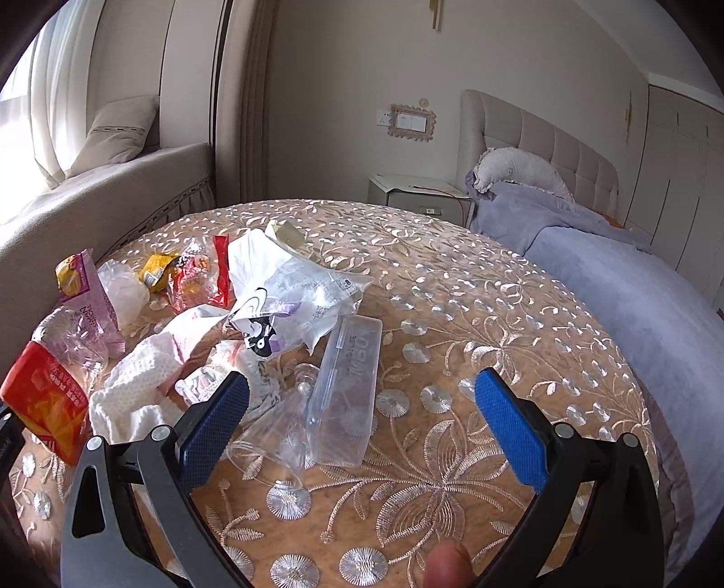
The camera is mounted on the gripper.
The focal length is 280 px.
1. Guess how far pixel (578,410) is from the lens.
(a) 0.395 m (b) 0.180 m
(b)
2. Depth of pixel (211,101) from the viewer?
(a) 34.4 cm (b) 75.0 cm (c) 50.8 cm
(b)
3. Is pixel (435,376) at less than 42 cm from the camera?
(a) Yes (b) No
(a)
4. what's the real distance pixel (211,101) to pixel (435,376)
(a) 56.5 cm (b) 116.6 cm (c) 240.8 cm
(b)
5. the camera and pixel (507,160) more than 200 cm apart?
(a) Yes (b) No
(b)
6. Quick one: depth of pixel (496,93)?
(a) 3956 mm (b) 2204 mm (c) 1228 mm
(c)
